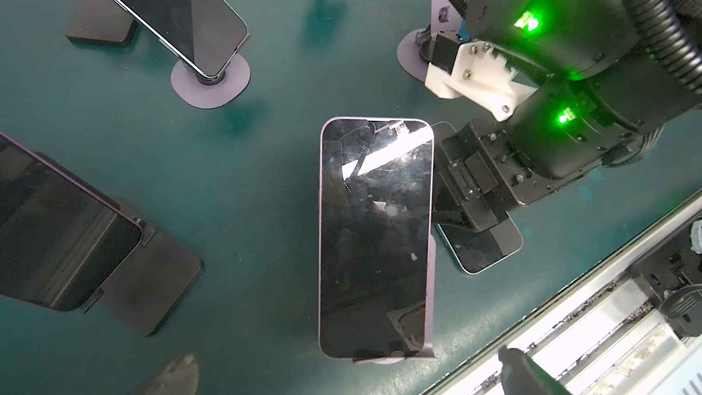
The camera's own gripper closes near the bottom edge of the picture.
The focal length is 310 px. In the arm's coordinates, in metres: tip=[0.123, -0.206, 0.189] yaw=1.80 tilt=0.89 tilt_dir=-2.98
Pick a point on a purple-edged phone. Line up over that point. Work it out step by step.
Purple-edged phone: at (14, 230)
Going straight down, the gripper lands at: (329, 355)
Gap right in the picture: about -0.184 m
Gap up in the picture: about 0.065 m
Picture right, in the arm's axes = (cos(yaw), sin(yaw)) = (cos(1.80), sin(1.80)) = (-0.227, 0.974)
Picture up, in the arm's axes = (-sin(yaw), cos(yaw)) = (-0.974, -0.227)
Move = gap right * picture right + gap up * picture up = -0.184 * (-0.227, 0.974) + 0.065 * (-0.974, -0.227) = (-0.022, -0.194) m
Goal = tip + move = (0.123, -0.206) + (-0.022, -0.194) = (0.101, -0.400) m
Length of the move = sqrt((-0.022)^2 + (-0.194)^2) = 0.195 m
Lined up already (within 0.02 m)? 0.195 >= 0.02, so no
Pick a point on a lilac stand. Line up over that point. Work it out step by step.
Lilac stand: at (205, 97)
Going straight down, the gripper lands at: (329, 355)
Gap right in the picture: about -0.138 m
Gap up in the picture: about 0.241 m
Picture right, in the arm's axes = (cos(yaw), sin(yaw)) = (cos(1.80), sin(1.80)) = (-0.227, 0.974)
Picture up, in the arm's axes = (-sin(yaw), cos(yaw)) = (-0.974, -0.227)
Move = gap right * picture right + gap up * picture up = -0.138 * (-0.227, 0.974) + 0.241 * (-0.974, -0.227) = (-0.203, -0.189) m
Goal = tip + move = (0.123, -0.206) + (-0.203, -0.189) = (-0.080, -0.395) m
Length of the move = sqrt((-0.203)^2 + (-0.189)^2) = 0.277 m
Lined up already (within 0.02 m)? 0.277 >= 0.02, so no
